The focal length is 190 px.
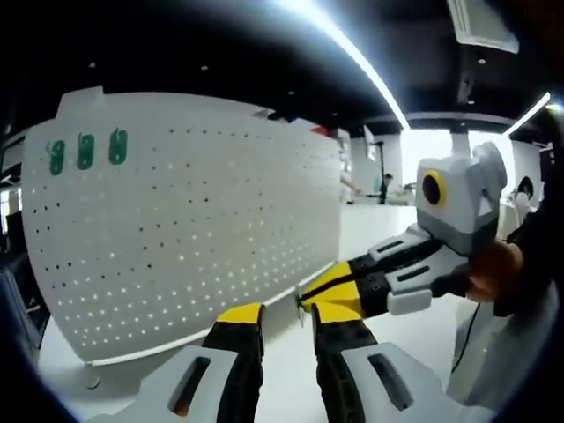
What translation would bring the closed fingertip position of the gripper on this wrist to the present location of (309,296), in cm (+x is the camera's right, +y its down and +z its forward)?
(2.2, 1.6, 1.8)

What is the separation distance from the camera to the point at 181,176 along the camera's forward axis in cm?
22.7

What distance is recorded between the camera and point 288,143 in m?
0.365

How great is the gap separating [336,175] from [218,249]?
1.234 ft

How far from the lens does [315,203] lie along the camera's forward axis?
1.465 ft

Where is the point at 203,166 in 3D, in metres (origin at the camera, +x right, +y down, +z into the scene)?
(-0.120, -0.072, 0.248)

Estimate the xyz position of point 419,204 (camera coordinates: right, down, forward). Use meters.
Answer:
(0.115, -0.009, 0.130)

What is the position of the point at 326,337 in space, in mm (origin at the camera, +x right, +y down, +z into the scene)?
(17, 51, 65)

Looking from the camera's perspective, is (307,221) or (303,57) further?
(303,57)

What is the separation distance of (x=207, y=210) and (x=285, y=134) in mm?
218

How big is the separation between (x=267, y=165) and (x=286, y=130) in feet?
0.304

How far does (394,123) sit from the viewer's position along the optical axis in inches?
167.20

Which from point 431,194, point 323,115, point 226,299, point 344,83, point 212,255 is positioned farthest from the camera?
point 323,115

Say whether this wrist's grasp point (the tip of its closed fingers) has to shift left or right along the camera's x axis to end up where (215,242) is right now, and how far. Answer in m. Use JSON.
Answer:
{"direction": "left", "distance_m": 0.106}

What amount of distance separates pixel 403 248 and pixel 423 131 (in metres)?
5.678

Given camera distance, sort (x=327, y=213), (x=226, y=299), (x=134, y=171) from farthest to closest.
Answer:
(x=327, y=213) → (x=226, y=299) → (x=134, y=171)

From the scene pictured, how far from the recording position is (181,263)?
0.236 m

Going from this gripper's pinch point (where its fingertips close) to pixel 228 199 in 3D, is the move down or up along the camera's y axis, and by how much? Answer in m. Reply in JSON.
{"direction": "up", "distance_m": 0.075}

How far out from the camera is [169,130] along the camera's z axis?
0.663 ft

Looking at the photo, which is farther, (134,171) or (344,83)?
(344,83)

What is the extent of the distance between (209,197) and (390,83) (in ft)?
12.385

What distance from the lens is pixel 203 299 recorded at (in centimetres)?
26.2

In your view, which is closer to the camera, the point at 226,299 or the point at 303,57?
the point at 226,299

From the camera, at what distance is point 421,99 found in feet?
8.643

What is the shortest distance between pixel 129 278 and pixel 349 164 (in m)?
4.983

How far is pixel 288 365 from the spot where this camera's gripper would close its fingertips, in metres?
0.185

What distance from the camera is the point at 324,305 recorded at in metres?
0.098
